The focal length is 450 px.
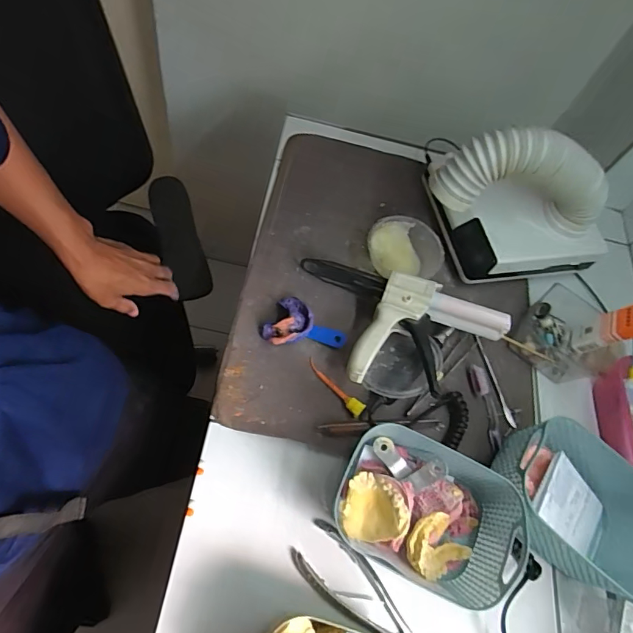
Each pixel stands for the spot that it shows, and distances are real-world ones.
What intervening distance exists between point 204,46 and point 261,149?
22.9 cm

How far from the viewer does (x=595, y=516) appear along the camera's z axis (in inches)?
19.50

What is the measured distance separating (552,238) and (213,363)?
94.5 cm

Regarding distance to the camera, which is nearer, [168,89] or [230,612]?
[230,612]

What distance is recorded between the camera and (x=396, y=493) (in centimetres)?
42.8

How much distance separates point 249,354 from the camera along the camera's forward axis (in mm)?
531

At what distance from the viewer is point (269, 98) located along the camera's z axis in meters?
0.912

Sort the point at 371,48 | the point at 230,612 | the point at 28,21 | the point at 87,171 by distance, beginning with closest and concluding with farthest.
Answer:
the point at 230,612 < the point at 28,21 < the point at 87,171 < the point at 371,48

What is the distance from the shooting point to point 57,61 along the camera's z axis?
25.19 inches

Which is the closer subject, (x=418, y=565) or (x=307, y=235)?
(x=418, y=565)

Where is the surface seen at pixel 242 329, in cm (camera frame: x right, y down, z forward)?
(-9.0, 1.6, 54.2)

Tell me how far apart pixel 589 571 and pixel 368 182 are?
54.1cm

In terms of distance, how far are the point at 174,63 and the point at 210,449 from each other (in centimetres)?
78.9

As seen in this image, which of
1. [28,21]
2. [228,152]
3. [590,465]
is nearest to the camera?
[590,465]

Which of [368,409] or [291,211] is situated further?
[291,211]

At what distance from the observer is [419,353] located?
52.8 centimetres

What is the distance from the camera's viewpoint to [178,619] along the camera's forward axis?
416 mm

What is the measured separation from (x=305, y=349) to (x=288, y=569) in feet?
0.767

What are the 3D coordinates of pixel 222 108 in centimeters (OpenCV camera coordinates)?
(-19.9, -44.2, 95.2)

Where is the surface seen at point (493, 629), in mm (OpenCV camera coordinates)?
(176, 310, 444)

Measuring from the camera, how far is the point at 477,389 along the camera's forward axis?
55.0cm

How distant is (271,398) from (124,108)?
525 mm

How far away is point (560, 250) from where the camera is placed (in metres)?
0.593
